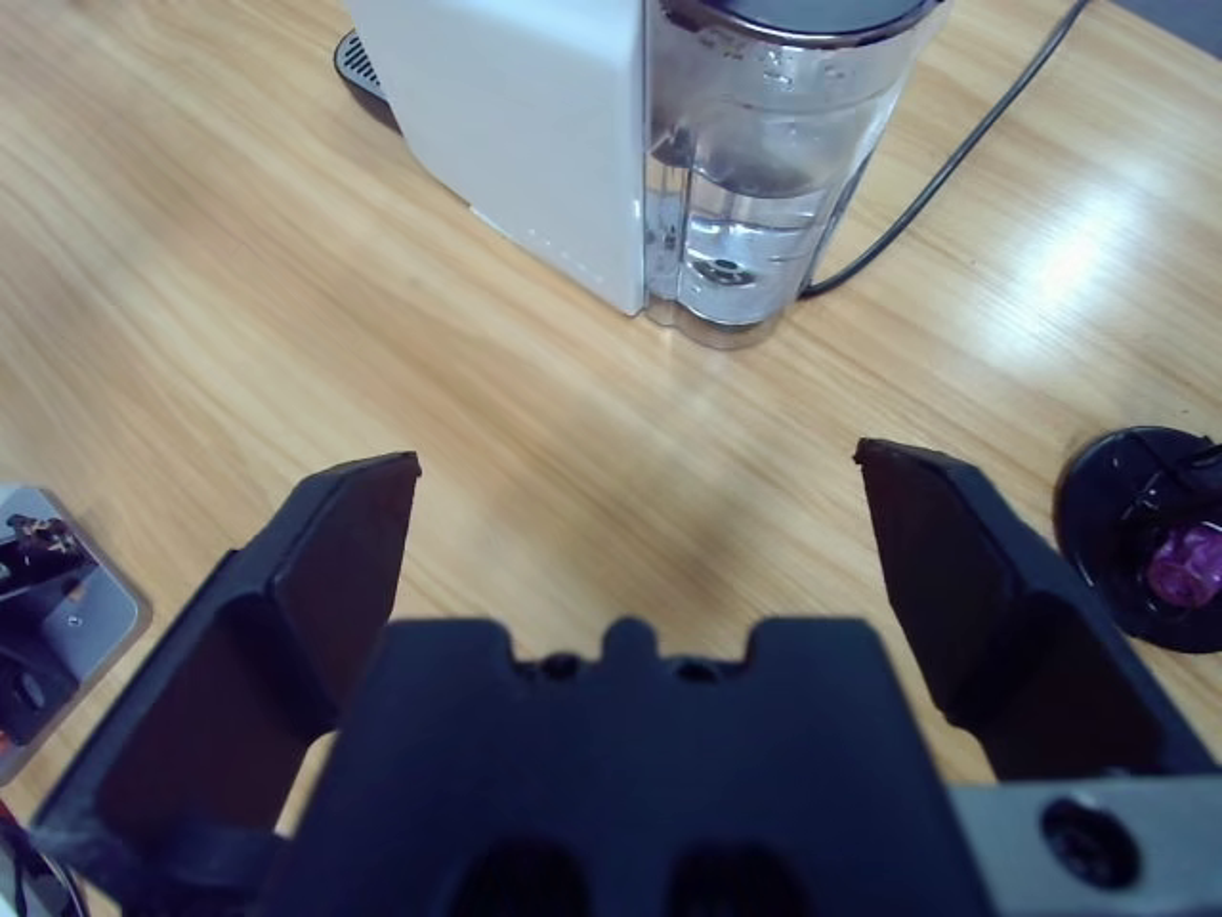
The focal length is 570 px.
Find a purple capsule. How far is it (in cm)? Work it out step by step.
Position in the image: (1188, 558)
Edges: (1182, 530), (1182, 608)
Apparent span = 608 - 530 = 78 px
Real span: about 3.4 cm
Distance = focal length * real span / apparent span = 570 * 3.4 / 78 = 24.8 cm
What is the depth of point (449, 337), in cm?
31.7
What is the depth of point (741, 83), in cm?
16.7
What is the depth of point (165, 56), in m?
0.39
